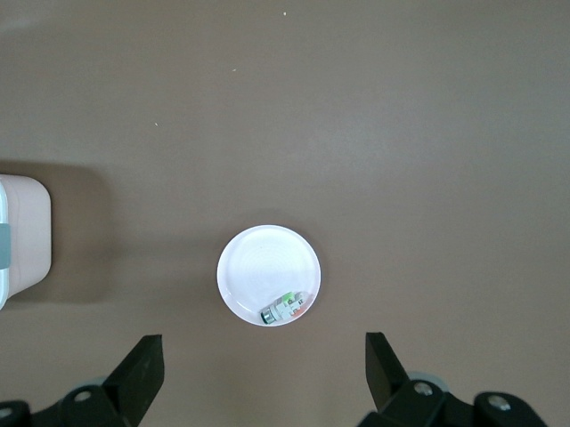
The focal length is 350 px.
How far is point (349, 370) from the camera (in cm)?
64.7
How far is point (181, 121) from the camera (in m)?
0.611
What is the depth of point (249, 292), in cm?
63.3
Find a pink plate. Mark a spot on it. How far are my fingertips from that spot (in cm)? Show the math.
Where the fingertips would meet: at (264, 340), depth ≈ 16.4 cm
Pink plate: at (254, 267), depth ≈ 62.9 cm
Forward = object depth - fingertip depth = 62.9 - 16.4 = 46.5 cm
Right of the fingertips ≈ -4.9 cm
Down from the fingertips ≈ 3.6 cm
Distance = √(forward² + right² + down²) = √(46.5² + (-4.9)² + 3.6²) = 46.9 cm
